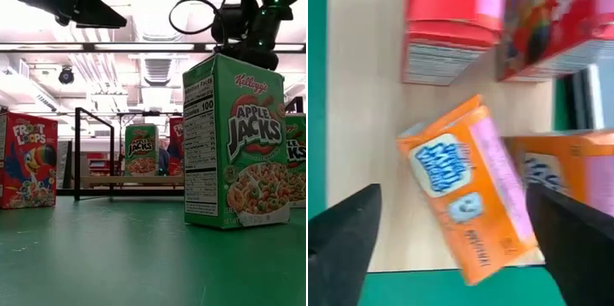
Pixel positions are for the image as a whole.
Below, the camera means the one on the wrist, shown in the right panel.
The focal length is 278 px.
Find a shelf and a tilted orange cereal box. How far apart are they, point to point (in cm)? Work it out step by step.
Shelf: pixel (364, 128), depth ≈ 22.9 cm
Tilted orange cereal box: pixel (467, 191), depth ≈ 11.7 cm
Difference in the image plane ≈ 8.1 cm
Depth difference = 22.9 − 11.7 = 11.2 cm
Straight-line distance = √(difference in the image plane² + depth difference²) = √(8.1² + 11.2²) = 13.8 cm
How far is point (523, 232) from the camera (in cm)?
12.0
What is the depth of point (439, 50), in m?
0.13
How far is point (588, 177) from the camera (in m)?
0.13
